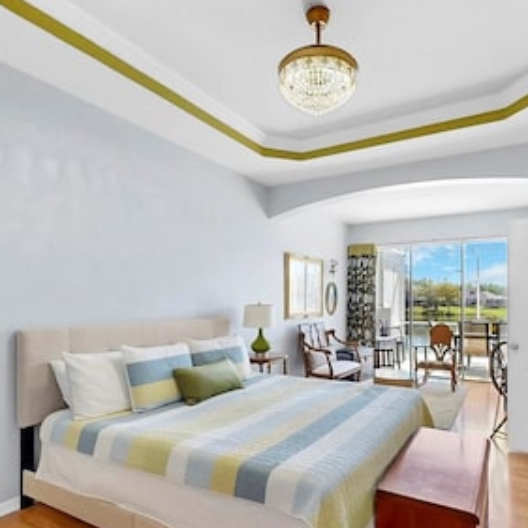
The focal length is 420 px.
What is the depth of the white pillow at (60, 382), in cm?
275.8
